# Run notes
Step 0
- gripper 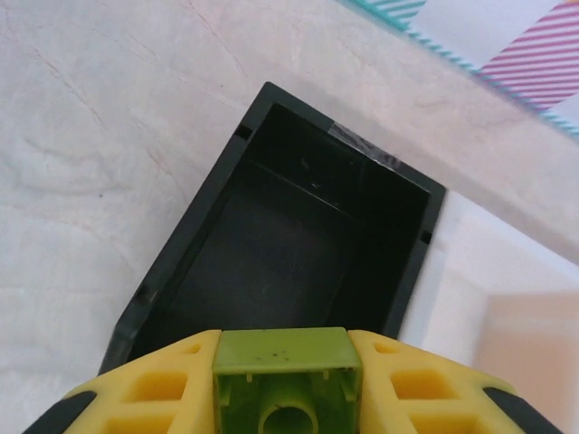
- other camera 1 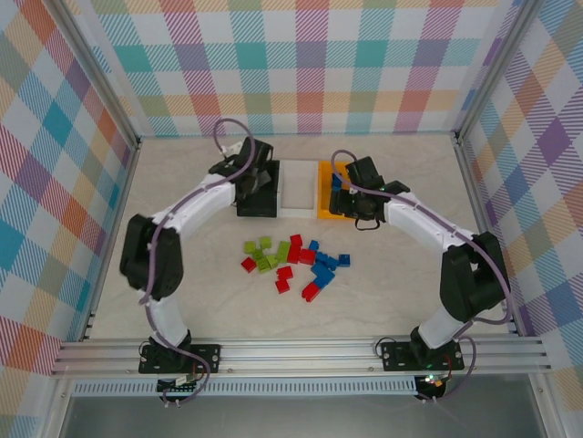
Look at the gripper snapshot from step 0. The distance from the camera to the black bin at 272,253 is 24.6 centimeters.
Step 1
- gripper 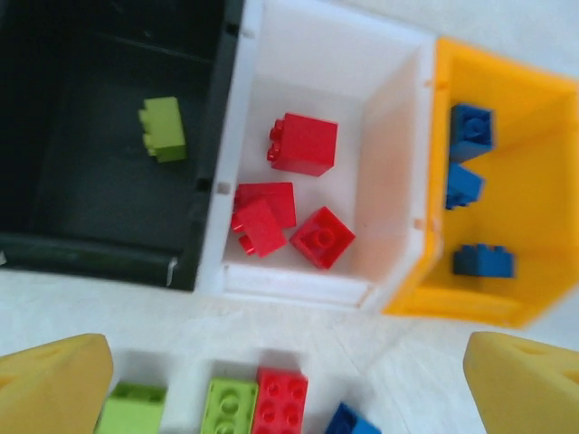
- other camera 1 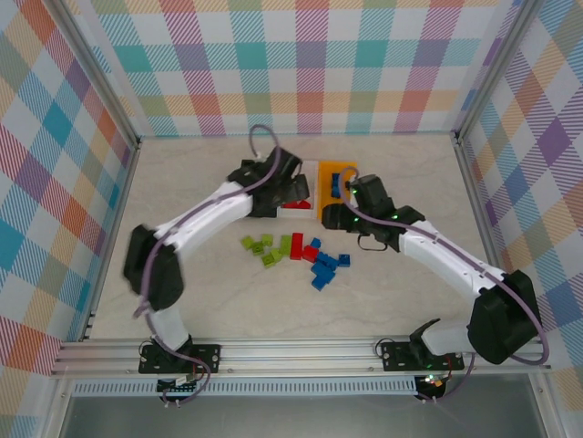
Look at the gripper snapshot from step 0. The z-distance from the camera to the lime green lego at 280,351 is 7.5 centimeters.
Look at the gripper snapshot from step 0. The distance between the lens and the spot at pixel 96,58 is 24.9 centimeters.
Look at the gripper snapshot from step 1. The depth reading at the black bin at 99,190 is 23.7 centimeters.
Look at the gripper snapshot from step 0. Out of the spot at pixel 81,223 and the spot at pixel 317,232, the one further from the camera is the spot at pixel 317,232.
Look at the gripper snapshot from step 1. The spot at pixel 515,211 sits 27.7 centimeters from the camera.
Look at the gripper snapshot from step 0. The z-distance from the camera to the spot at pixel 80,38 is 25.0 centimeters.
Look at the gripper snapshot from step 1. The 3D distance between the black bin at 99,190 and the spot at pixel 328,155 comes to 15.6 centimeters.
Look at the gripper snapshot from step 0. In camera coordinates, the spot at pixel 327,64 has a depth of 29.9 centimeters.
